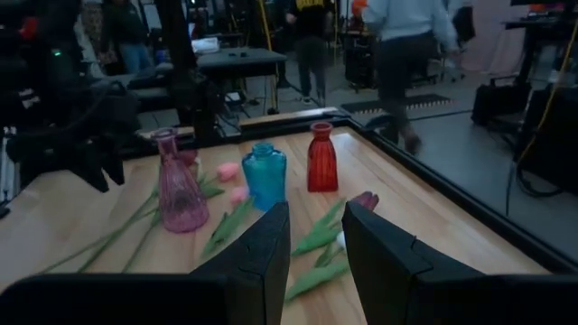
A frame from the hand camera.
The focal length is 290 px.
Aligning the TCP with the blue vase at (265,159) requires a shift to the left.
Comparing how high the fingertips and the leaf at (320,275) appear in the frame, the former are higher.
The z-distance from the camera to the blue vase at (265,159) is 43 cm.
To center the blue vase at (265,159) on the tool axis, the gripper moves 5 cm left and 9 cm down.
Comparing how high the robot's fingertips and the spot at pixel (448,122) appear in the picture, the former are lower.
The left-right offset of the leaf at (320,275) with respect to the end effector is 2 cm right.
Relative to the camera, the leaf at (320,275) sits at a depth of 32 cm.
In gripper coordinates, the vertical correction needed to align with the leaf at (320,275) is 17 cm down.
